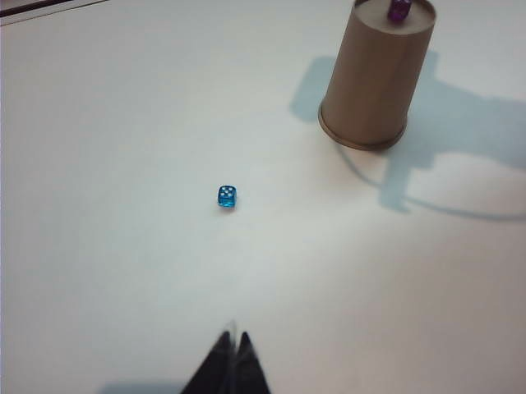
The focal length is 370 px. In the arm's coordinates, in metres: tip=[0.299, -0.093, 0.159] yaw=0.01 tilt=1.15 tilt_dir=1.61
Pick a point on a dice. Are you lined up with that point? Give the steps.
Dice: at (227, 192)
Going straight down, the gripper lands: below the image
Offset right in the image ≈ -0.028 m
Offset up in the image ≈ 0.131 m
Image right, in the arm's axes = (cos(yaw), sin(yaw)) = (cos(0.01), sin(0.01)) = (1.000, 0.010)
Image up, in the arm's axes = (-sin(yaw), cos(yaw)) = (-0.010, 1.000)
Move = offset right × image right + offset up × image up = -0.028 × (1.000, 0.010) + 0.131 × (-0.010, 1.000) = (-0.029, 0.131) m
Goal = tip + move = (0.299, -0.093) + (-0.029, 0.131) = (0.270, 0.038) m
Distance to move = √((-0.029)² + 0.131²) = 0.134 m
Lined up (within 0.02 m)? 0.134 ≥ 0.02, so no
